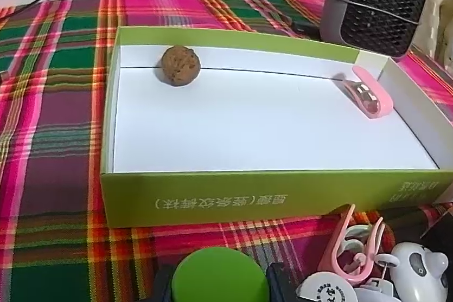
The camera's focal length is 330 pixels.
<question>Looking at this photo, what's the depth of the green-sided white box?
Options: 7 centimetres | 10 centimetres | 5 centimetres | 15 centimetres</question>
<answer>15 centimetres</answer>
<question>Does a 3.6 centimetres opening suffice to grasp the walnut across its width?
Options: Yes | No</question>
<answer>Yes</answer>
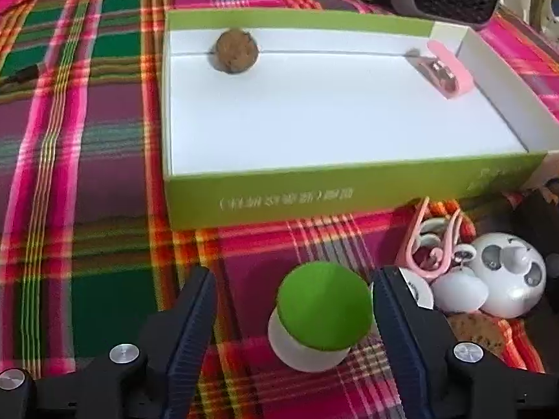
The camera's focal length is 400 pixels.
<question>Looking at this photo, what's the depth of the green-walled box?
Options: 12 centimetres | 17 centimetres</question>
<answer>17 centimetres</answer>
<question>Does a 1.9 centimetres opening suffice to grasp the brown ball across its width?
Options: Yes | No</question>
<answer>No</answer>
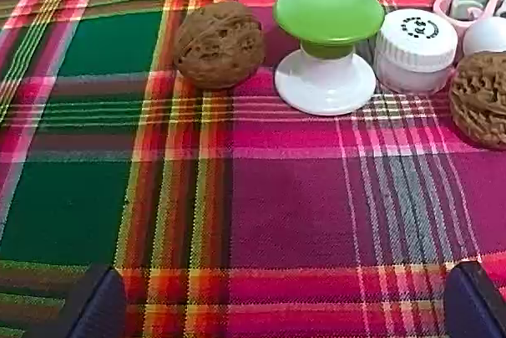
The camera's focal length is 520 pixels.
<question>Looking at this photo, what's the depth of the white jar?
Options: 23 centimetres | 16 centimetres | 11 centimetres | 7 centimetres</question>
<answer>16 centimetres</answer>
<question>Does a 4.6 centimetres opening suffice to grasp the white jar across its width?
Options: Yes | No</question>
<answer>Yes</answer>
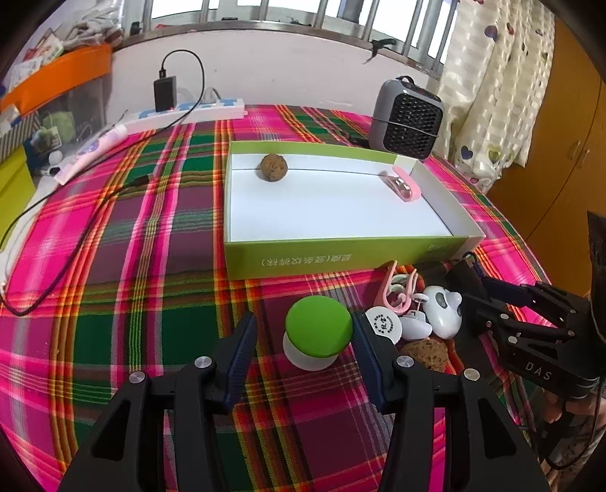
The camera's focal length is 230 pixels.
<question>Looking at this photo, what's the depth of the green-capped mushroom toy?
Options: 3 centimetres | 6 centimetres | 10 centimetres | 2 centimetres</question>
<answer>10 centimetres</answer>
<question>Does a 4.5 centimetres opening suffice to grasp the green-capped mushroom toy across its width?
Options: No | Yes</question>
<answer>Yes</answer>
